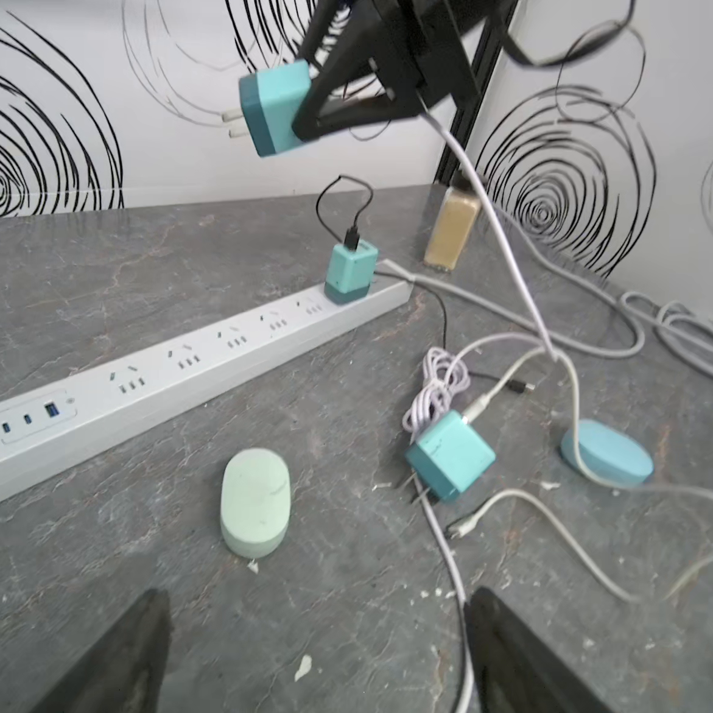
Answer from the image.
Compute the up-down displacement of the teal charger from the gripper's pointing axis in the tool frame.
1: 0.106 m down 2: 0.106 m up

2

In this image, how far are the gripper's fingertips from the white power strip?
1: 0.210 m 2: 0.099 m

1

Determine if the end effector, advanced 0.2 m along its pointing direction, would still be short of the teal charger.
1: Yes 2: No

1

Please find the distance between the blue oval bluetooth headset case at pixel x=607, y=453 and the gripper's fingertips.
1: 0.492 m 2: 0.310 m

2

What lateral correction lines the TCP up with the teal charger?
1: 0.025 m to the right 2: 0.025 m to the left

2

